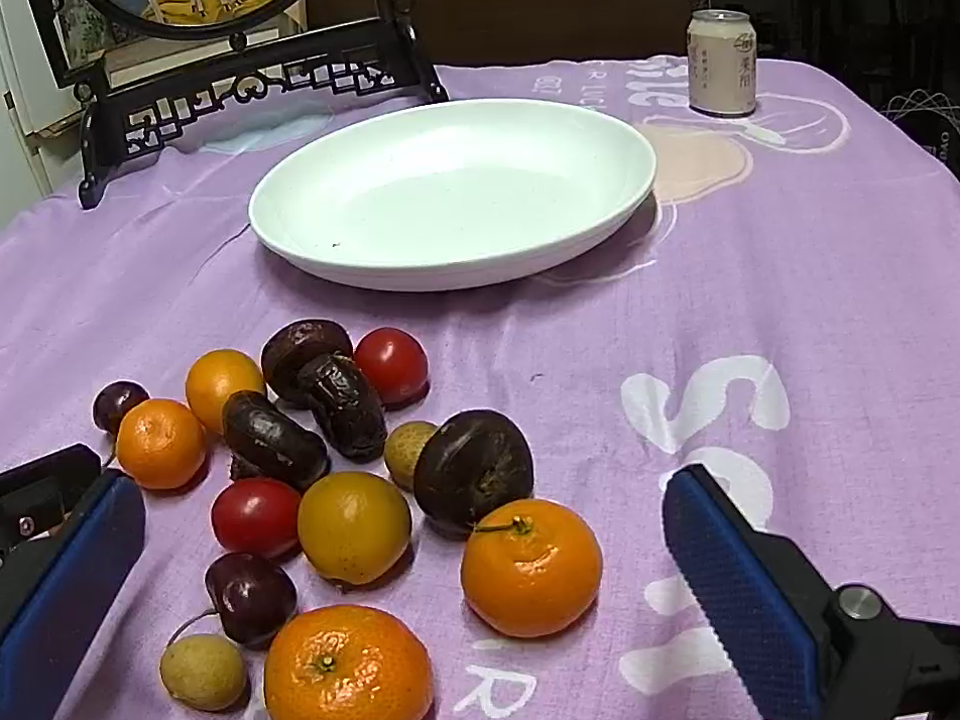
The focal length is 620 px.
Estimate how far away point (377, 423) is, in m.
0.227
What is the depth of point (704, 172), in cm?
38.8
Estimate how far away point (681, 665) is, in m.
0.137
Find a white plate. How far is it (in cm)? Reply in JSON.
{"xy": [480, 191], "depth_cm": 41.1}
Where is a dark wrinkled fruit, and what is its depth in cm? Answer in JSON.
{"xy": [475, 464], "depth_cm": 18.9}
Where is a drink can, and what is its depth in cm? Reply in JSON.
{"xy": [721, 40], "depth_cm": 45.0}
